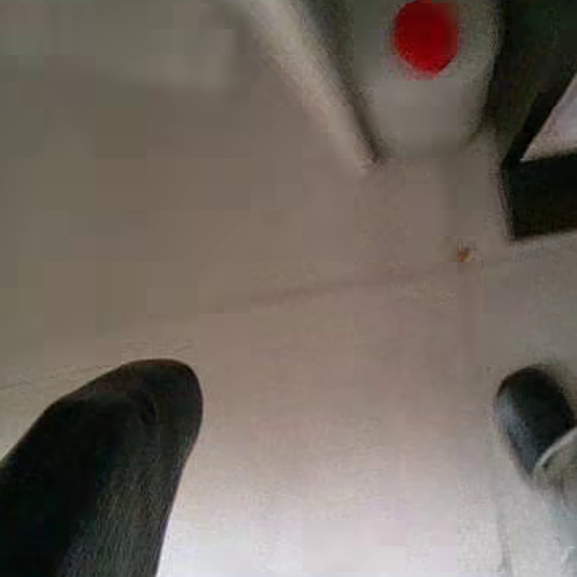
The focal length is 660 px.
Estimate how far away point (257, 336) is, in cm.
62.3
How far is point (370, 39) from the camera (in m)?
0.392
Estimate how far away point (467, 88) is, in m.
0.428
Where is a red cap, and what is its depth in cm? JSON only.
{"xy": [422, 41], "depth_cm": 38.4}
